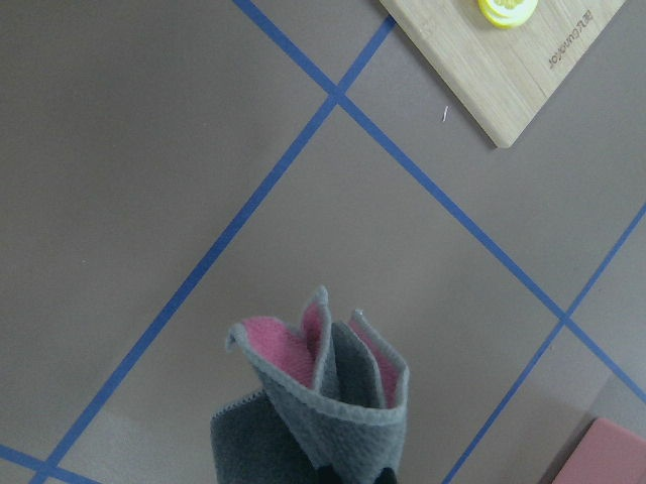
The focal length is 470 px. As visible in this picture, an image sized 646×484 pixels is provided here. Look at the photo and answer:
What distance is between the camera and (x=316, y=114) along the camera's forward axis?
1.310ft

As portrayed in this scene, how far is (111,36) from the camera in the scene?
0.332m

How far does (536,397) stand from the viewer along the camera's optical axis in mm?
584

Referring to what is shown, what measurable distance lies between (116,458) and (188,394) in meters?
0.079

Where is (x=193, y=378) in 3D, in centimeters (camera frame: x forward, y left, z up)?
(41.4, 11.5, -11.8)

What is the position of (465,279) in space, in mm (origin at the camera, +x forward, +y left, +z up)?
(500, -151, -37)

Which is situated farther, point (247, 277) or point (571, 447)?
point (571, 447)

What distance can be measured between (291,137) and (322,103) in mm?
40

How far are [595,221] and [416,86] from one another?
11.33 inches

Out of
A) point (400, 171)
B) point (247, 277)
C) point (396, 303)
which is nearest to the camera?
point (247, 277)

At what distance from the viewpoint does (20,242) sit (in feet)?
1.118

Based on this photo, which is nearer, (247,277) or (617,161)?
(247,277)

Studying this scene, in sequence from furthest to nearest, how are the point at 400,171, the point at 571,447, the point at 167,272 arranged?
1. the point at 571,447
2. the point at 400,171
3. the point at 167,272

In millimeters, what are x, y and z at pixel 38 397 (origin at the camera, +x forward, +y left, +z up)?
(371, 226, -121)

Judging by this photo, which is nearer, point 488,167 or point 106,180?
point 106,180

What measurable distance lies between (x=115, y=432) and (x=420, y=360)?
0.301 m

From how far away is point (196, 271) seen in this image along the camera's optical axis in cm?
39.3

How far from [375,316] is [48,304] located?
0.286 meters

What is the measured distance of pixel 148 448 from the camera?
1.357 ft

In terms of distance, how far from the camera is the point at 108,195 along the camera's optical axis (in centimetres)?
35.5

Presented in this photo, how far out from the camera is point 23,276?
34.7 cm

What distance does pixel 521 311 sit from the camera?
540mm

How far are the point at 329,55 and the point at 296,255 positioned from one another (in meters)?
0.173
